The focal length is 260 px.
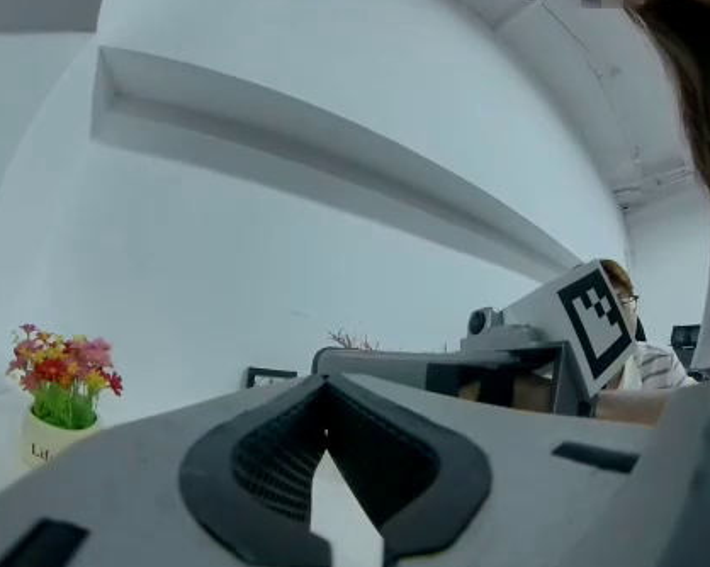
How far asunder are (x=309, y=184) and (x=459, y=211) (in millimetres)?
595

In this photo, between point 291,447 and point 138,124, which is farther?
point 138,124

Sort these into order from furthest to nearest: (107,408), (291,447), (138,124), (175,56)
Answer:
(138,124)
(107,408)
(175,56)
(291,447)

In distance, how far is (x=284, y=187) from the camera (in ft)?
1.976

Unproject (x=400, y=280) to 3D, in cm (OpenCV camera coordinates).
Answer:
(13.4, -0.7, 76.7)

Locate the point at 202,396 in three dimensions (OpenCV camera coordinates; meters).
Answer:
(-0.317, 0.253, 0.478)

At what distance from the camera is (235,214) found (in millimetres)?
538

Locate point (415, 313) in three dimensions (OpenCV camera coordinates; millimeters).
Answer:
(184, 92, 788)

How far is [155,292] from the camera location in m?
0.444

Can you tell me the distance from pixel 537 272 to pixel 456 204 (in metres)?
0.767

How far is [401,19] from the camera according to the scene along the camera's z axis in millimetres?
719

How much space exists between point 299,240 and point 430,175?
440mm

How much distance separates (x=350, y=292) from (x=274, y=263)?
21.6 centimetres

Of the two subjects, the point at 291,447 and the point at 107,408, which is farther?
the point at 107,408

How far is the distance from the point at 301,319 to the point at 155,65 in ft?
2.222

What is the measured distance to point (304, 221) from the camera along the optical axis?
626mm

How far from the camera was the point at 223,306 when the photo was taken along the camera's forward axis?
1.695 ft

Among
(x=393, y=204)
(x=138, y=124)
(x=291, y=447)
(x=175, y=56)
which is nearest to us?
(x=291, y=447)

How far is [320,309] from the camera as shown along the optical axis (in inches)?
24.96

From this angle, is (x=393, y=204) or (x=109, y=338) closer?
(x=109, y=338)

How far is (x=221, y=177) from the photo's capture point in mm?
521

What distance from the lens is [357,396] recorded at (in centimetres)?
9.5

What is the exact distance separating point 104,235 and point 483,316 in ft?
2.174
